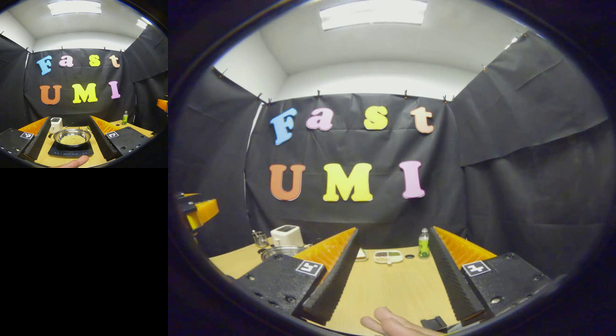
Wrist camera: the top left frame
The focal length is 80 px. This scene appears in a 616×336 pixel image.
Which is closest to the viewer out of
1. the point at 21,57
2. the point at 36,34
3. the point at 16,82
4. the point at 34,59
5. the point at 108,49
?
the point at 16,82

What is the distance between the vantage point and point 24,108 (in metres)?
0.695

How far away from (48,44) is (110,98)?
7.089ft

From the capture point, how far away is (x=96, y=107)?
0.934 m

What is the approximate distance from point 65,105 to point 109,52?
4.181 ft

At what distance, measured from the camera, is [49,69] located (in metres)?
0.999

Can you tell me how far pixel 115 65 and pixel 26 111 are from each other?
62.28 inches

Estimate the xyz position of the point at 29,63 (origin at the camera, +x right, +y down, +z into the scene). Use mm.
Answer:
(-887, -393, 941)

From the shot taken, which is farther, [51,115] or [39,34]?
[39,34]

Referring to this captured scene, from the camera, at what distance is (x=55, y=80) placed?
0.970 metres

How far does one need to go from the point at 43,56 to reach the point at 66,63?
0.438 metres

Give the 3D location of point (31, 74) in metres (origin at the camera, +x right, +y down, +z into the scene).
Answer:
(-0.783, -0.168, 0.905)

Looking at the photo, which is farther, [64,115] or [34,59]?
[34,59]

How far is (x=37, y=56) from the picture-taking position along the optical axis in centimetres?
101.8

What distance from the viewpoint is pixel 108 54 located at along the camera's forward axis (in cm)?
124.5

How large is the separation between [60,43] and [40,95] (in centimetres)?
167.3

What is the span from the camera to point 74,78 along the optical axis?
1.032 metres

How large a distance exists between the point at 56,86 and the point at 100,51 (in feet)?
3.436

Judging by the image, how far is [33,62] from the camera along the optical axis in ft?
3.183

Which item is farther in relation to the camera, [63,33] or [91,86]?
[63,33]

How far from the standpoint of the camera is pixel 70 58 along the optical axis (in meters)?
1.115

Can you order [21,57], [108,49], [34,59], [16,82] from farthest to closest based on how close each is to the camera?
1. [108,49]
2. [34,59]
3. [21,57]
4. [16,82]

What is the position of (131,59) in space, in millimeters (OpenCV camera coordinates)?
(944, -535, 1163)
